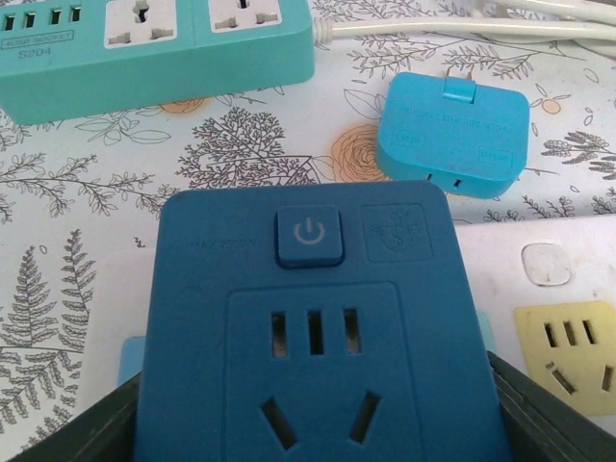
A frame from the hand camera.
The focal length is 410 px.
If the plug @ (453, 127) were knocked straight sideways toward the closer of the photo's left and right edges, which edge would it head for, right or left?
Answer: right
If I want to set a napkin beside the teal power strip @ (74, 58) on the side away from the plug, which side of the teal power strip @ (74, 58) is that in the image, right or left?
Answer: left
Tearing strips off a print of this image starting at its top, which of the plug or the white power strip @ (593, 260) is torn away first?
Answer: the plug
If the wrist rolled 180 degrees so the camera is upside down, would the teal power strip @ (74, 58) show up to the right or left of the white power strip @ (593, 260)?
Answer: right
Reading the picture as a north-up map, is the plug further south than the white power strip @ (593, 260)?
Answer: no
